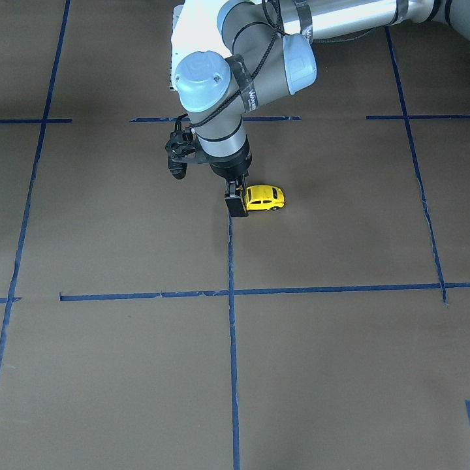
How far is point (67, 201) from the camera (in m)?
0.892
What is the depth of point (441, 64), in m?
1.083
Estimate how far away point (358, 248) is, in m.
0.883
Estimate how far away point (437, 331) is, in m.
0.817
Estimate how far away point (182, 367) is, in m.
0.775
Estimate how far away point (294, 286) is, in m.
0.843
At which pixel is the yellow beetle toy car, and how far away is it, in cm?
(257, 197), 87.3 cm
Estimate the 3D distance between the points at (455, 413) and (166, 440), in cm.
48.0
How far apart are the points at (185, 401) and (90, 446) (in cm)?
16.2
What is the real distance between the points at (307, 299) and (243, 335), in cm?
13.6
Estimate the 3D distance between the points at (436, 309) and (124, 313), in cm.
57.4
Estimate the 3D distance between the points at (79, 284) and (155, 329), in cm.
16.6
